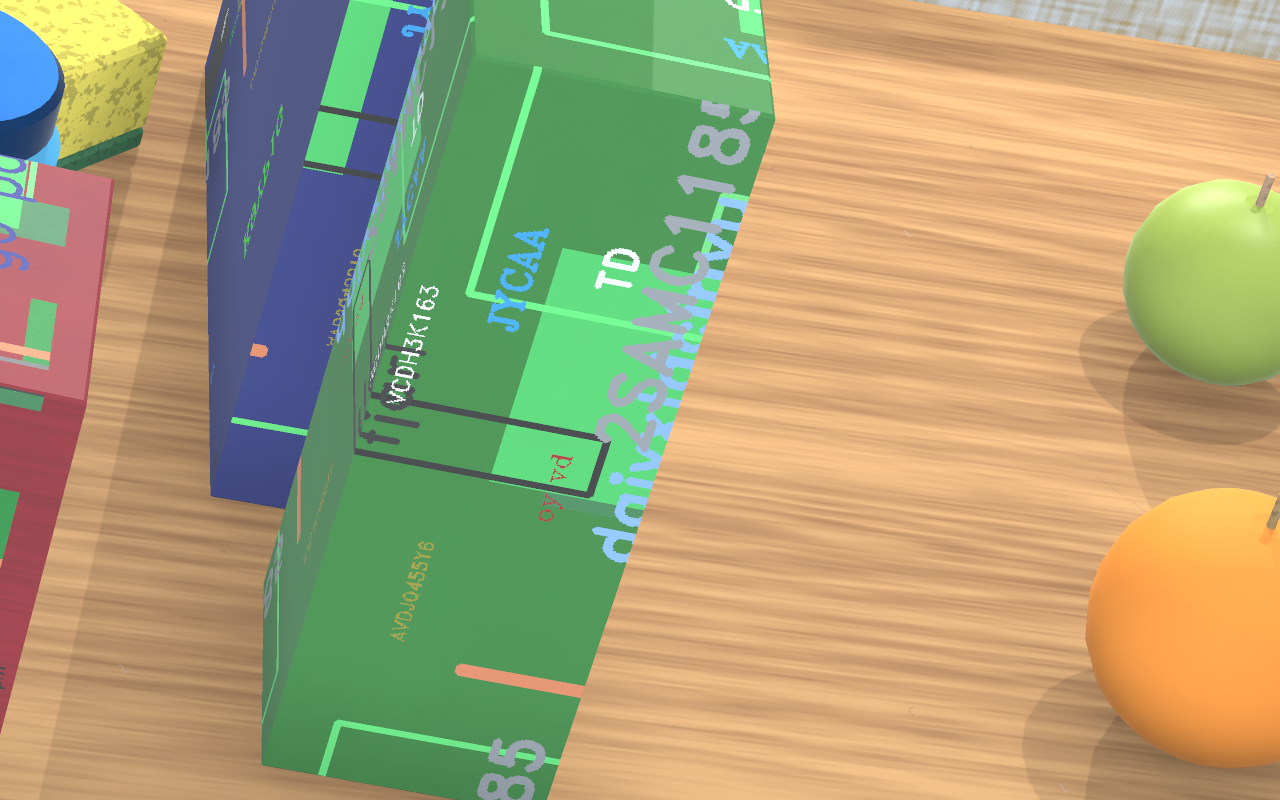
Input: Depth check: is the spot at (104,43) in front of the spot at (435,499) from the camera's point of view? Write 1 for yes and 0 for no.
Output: 0
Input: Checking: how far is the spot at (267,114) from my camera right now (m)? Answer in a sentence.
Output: Its depth is about 1.49m.
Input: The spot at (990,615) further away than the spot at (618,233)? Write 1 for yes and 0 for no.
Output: 1
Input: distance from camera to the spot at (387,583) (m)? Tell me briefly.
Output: Roughly 1.36m from the viewpoint.
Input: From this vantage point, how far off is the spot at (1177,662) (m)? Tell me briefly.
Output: 1.45m or so.
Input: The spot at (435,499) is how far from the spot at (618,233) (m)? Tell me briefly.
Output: approx 0.09m
